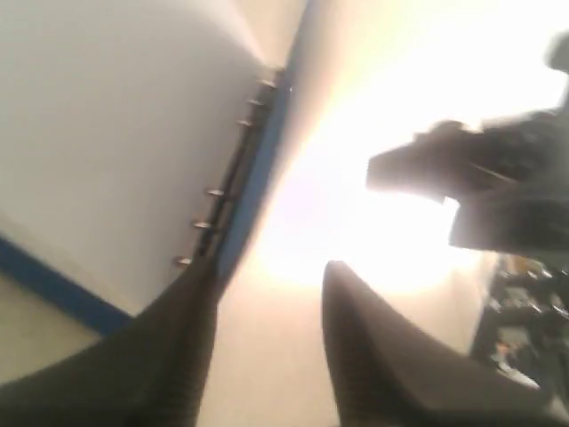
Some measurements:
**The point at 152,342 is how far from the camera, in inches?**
Somewhere near 2.9 in.

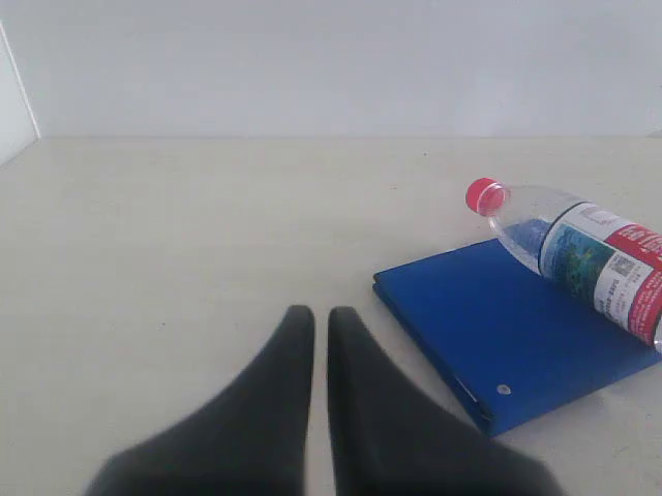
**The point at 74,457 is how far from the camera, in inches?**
Somewhere near 11.7 in.

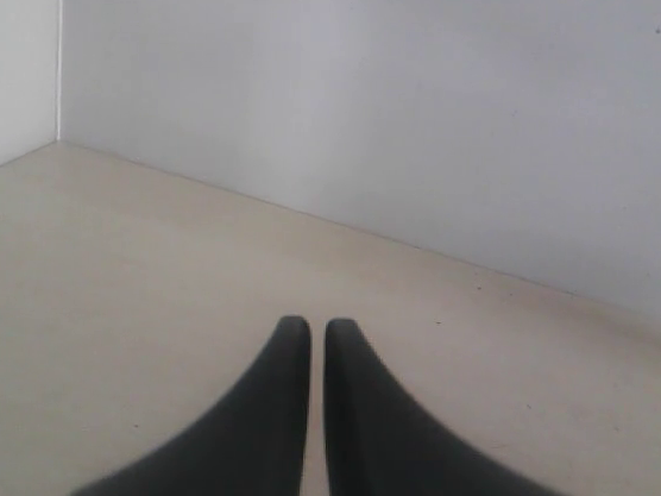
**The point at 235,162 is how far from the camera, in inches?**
Somewhere near 26.6 in.

